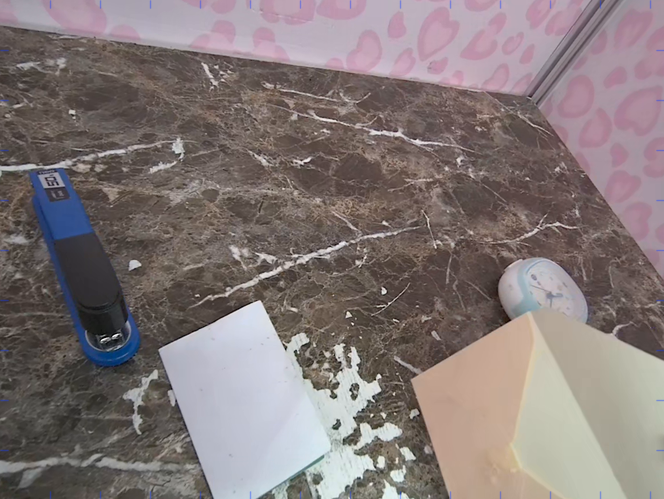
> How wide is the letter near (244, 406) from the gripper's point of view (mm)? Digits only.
88
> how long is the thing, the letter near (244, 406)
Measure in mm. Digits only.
125
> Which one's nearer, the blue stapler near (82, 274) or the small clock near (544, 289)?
blue stapler
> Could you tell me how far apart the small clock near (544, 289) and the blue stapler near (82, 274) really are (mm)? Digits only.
440
